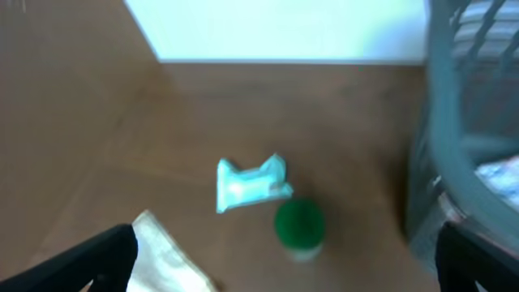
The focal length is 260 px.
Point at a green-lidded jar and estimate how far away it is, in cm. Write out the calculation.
Pixel: (300, 218)
Edges: (281, 243), (322, 213)
Span in the image = √((322 − 281)² + (243 − 213)²) = 51 px
Actual span ≈ 6.6 cm
Depth = focal length × actual span / span in the image = 260 × 6.6 / 51 = 33.6 cm
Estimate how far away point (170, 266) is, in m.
0.423
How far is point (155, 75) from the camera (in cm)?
72.8
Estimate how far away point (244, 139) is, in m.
0.544
